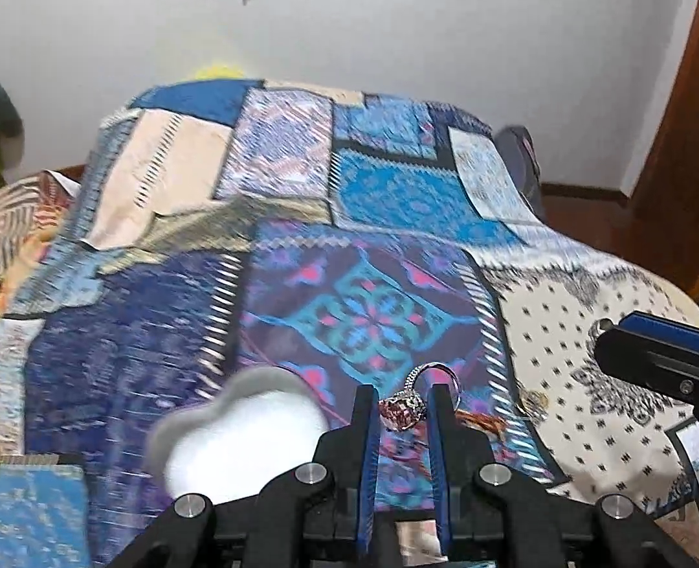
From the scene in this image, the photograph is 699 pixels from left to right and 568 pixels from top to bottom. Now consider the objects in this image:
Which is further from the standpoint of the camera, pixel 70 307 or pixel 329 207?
pixel 329 207

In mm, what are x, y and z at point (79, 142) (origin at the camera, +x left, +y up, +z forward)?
(1088, 554, 1237)

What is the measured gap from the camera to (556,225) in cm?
164.0

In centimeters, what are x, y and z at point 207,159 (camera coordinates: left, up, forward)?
(22.8, 19.4, 57.8)

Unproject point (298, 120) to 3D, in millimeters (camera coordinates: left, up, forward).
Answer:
(99, 293, 670)

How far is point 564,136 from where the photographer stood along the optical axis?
5.349 ft

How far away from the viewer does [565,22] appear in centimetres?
123.2

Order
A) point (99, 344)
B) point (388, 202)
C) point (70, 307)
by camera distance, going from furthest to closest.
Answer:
1. point (388, 202)
2. point (70, 307)
3. point (99, 344)

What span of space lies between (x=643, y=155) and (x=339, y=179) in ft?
6.639

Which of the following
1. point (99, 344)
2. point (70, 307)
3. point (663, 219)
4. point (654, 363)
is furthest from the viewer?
point (663, 219)

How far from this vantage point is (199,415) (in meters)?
0.197

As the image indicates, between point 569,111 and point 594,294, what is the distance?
1649mm

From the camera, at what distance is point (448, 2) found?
117.1cm

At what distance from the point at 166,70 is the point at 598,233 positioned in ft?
6.577

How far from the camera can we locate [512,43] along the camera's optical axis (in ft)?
4.258

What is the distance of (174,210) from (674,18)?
233.8 cm

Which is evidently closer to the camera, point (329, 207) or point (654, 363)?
point (654, 363)

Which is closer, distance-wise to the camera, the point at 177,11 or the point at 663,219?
the point at 177,11

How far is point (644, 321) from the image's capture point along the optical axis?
0.420ft

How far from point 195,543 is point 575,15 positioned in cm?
191.6

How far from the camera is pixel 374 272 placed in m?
0.319

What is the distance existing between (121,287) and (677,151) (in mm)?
2258

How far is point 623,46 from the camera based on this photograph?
1296 mm
